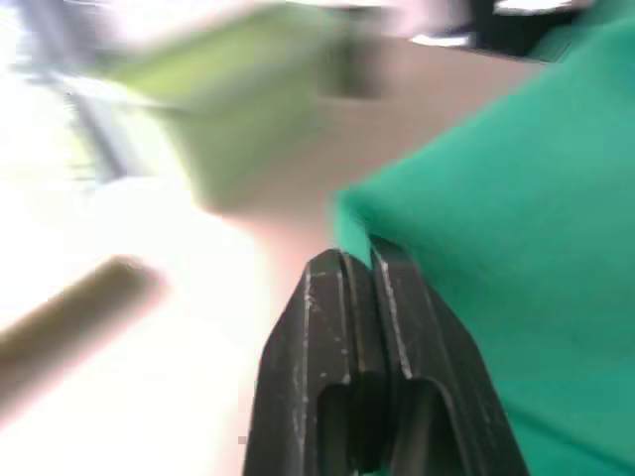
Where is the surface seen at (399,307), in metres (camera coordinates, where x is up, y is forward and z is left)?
(-0.012, 0.064, -0.013)

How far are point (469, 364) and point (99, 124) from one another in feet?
1.332

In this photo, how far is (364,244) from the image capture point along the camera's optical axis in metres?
0.085

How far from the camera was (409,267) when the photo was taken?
73mm

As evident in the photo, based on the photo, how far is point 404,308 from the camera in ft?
0.211

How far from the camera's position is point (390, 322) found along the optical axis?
62 millimetres

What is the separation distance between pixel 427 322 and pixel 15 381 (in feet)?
1.073

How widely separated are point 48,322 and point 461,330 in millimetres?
332

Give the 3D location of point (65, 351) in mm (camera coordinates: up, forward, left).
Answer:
(-88, 292, 193)

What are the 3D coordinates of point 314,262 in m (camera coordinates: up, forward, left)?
(-0.005, 0.076, 0.001)

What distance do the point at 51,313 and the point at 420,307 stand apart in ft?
1.086

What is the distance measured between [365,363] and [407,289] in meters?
0.016

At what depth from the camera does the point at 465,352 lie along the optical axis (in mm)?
61

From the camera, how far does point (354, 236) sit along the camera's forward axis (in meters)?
0.089

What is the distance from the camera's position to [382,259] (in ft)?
0.245

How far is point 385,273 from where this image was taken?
0.071 meters

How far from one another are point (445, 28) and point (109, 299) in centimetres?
85.6

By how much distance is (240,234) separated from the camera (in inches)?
15.37
